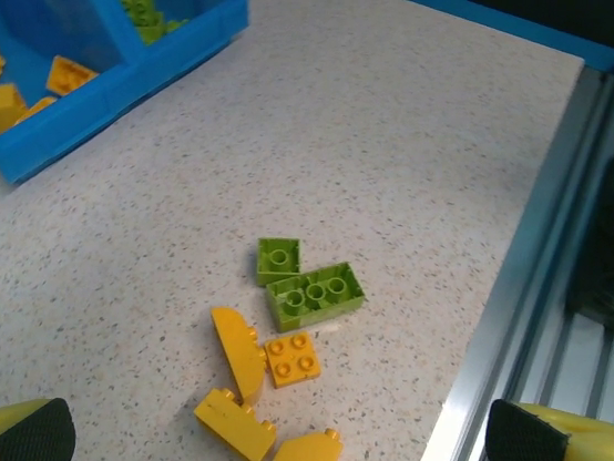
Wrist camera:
sideways move needed to align with the aluminium rail at column 497, row 366?

Right: 15.5 cm

sideways move needed to align with the longer green brick at column 315, row 294?

Right: 2.5 cm

how far ahead along the gripper direction is the small green brick at column 277, row 259

About 22.7 cm

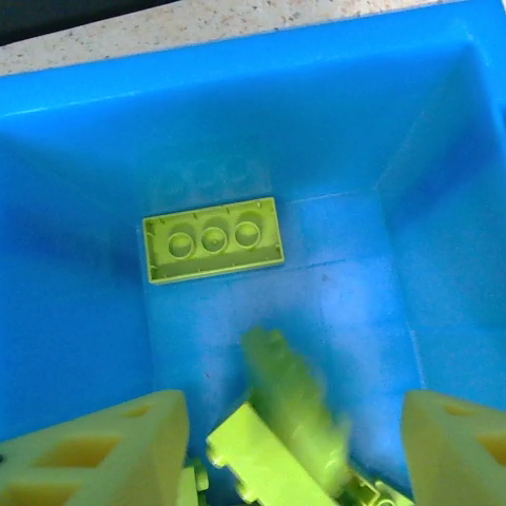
how far ahead along the gripper direction is the blurred green brick at column 292, row 395

About 4.8 cm

